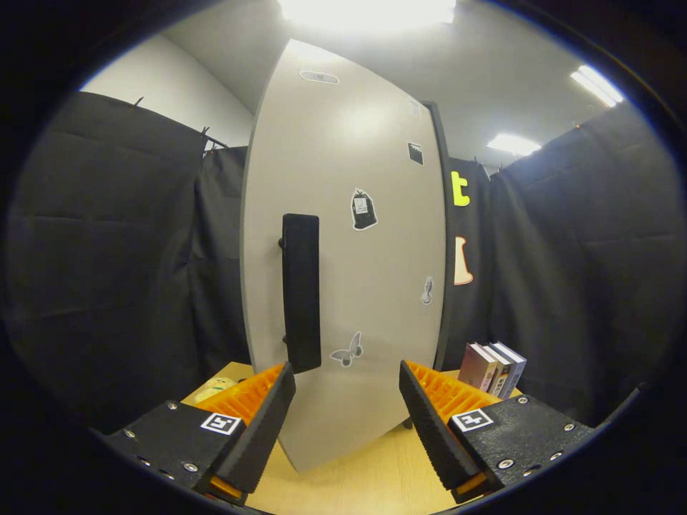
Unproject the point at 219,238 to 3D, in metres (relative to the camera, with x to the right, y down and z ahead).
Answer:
(-0.543, -0.100, 0.926)

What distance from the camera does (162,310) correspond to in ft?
2.442

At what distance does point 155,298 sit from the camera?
725 mm

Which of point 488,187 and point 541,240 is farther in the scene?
point 488,187

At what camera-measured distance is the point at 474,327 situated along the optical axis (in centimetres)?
112.0

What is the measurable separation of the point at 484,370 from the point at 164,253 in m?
1.249

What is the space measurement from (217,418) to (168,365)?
3.460 feet

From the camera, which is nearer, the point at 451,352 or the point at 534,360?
the point at 534,360

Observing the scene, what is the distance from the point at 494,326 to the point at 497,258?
44.6cm

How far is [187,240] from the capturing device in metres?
0.896

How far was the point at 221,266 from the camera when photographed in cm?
91.2

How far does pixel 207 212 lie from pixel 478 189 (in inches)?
60.59

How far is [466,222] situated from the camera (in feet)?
4.043

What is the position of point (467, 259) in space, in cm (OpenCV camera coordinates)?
(69.6, 0.6, 119.1)

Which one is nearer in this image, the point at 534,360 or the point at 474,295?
the point at 534,360

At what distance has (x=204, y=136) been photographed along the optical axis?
0.939 meters

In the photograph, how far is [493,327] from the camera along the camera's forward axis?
1.078 m
